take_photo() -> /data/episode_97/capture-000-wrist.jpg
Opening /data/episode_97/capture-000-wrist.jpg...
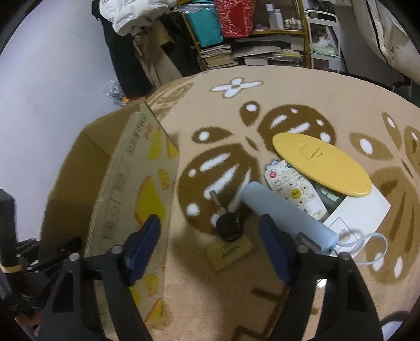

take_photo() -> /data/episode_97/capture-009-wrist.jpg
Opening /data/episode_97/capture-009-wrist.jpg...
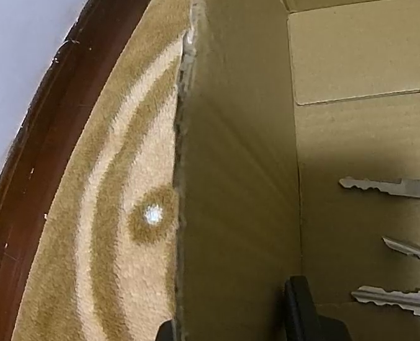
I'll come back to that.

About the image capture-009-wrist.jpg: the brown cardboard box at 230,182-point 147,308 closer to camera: the brown cardboard box at 230,182
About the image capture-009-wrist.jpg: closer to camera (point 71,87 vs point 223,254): point 223,254
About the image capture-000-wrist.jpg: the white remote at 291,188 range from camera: 15.7 centimetres
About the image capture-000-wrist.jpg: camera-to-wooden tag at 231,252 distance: 15.7 centimetres
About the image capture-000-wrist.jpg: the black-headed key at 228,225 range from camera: 16.2 centimetres
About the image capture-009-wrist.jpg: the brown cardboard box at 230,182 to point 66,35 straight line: 109.4 centimetres
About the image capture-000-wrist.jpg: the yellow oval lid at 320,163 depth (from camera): 13.9 centimetres
